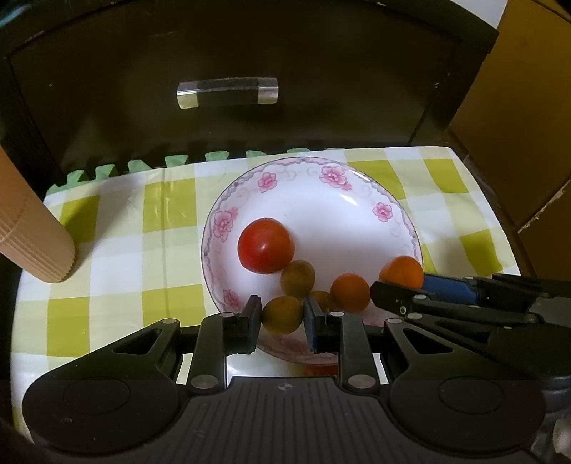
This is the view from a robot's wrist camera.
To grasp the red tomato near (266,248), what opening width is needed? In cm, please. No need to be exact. 4 cm.
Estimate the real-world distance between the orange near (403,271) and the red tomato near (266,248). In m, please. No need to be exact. 0.10 m.
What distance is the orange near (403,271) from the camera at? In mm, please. 163 mm.
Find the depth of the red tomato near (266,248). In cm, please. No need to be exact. 19 cm.
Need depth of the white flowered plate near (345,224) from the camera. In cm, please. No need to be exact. 25 cm.
